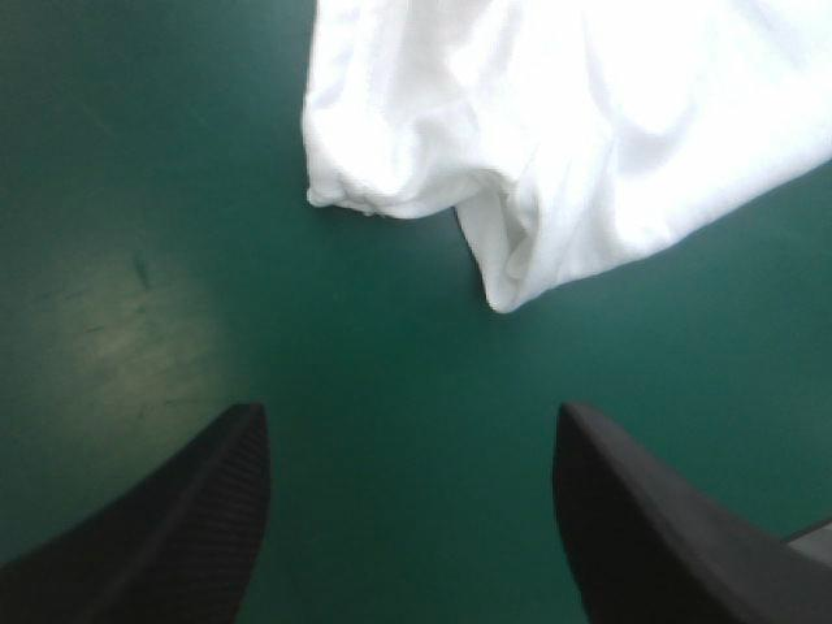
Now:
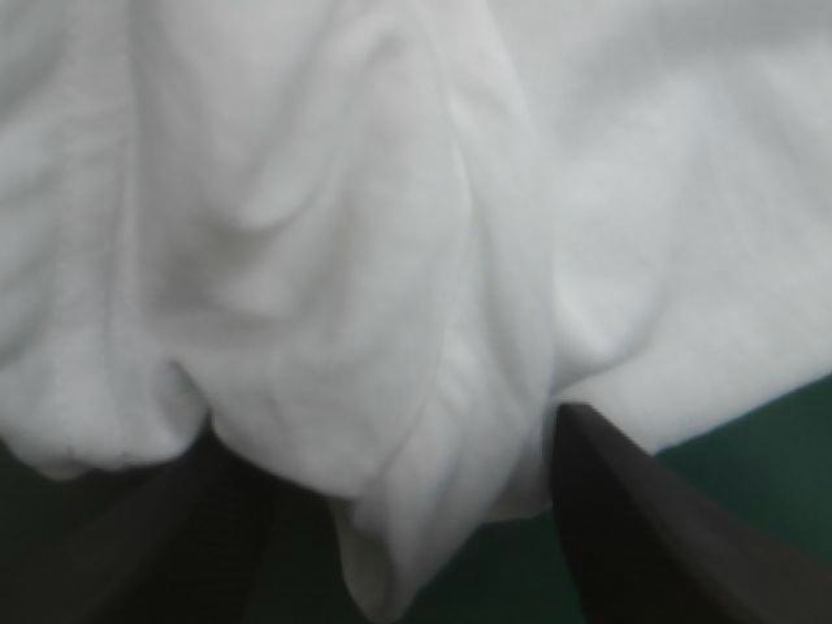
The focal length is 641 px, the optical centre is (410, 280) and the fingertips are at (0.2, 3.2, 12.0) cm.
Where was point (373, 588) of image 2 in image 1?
[507, 293]
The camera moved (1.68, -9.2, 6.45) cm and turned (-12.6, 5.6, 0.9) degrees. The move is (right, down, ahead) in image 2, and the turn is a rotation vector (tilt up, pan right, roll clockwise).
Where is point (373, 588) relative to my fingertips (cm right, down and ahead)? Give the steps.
In image 1: (507, 293)
Lens distortion: small
With the camera's turn undone = (507, 293) rotated by (12.6, -5.6, -0.9) degrees = (444, 150)
Parallax in y = 150 − 588 = -438 px
Pixels from centre = 150 − 280 = -130 px
Depth = (focal length × move down − pixels from centre × move ahead) / parallax = (641 × (-9.2) − (-130) × 6.45) / (-438) = (-5897.2 − (-838.5)) / (-438) = -5058.7 / (-438) = 11.5 cm
Right of the camera = (x − centre x) × depth / focal length = (373 − 410) × 11.5 / 641 = -0.7 cm
Down from the camera = (y − centre y) × depth / focal length = (588 − 280) × 11.5 / 641 = 5.5 cm
Offset = (right, down, depth) − fingertips = (-0.7, 5.5, 11.5) − (0.2, 3.2, 12.0) = (-0.9, 2.3, -0.5) cm
Between the fingers? no
